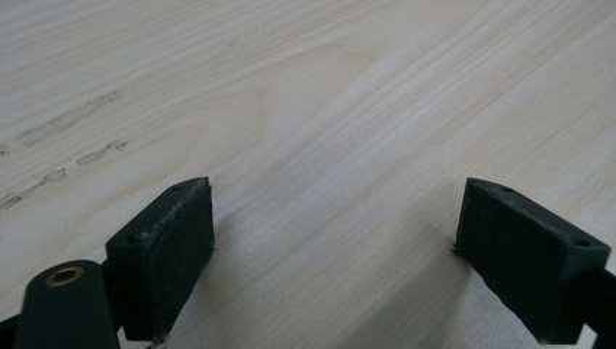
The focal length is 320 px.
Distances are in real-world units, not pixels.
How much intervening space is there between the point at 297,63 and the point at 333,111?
0.032m

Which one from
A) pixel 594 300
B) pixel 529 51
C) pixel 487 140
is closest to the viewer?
pixel 594 300

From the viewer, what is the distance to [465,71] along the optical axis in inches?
5.64

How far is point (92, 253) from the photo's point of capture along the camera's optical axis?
0.347ft

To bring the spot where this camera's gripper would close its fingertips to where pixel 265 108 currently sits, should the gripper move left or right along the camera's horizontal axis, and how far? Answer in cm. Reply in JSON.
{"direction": "left", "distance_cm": 2.8}

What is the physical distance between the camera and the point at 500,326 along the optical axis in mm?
96

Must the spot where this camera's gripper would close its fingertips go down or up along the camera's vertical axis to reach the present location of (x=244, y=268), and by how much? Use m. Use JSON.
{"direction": "down", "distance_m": 0.023}

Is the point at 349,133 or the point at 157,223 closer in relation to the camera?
the point at 157,223

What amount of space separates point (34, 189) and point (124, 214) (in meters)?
0.037

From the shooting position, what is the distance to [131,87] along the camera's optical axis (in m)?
0.138

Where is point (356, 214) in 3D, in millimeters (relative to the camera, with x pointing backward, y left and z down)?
(-112, -17, 14)

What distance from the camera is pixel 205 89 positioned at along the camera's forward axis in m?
0.138

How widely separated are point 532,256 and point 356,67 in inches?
4.14

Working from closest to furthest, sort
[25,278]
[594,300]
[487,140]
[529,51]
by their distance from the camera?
1. [594,300]
2. [25,278]
3. [487,140]
4. [529,51]

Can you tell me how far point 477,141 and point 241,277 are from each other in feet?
0.340

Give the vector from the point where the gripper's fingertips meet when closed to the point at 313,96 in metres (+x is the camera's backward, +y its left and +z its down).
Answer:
(-0.023, 0.007, -0.041)

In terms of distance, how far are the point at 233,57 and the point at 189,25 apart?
0.107 ft

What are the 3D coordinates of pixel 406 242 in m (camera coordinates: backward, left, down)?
(-0.108, -0.034, 0.023)

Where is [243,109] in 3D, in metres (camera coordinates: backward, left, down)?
(-0.133, 0.027, -0.027)

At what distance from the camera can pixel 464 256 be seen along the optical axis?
4.07 inches

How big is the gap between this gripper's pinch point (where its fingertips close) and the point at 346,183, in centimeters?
0.7

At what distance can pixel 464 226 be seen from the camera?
92mm

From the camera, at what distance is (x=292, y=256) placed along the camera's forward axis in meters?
0.106

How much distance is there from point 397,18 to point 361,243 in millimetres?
119

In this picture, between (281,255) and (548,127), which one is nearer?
(281,255)

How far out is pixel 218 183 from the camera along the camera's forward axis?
0.385 feet

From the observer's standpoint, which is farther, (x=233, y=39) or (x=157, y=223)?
(x=233, y=39)
